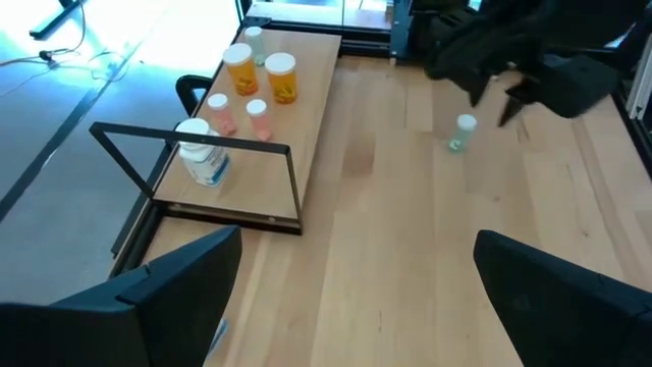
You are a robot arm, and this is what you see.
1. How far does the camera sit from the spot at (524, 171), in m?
I'd say 0.507 m.
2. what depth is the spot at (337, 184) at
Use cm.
Approximately 49.8 cm.
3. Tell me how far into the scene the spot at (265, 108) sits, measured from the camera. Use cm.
Estimated at 43.8 cm.
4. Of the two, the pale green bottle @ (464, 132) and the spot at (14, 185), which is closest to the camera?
The pale green bottle @ (464, 132) is nearer.
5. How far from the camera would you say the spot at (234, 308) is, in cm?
The camera is 40.1 cm from the spot at (234, 308).
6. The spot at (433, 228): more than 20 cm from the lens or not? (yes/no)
Yes
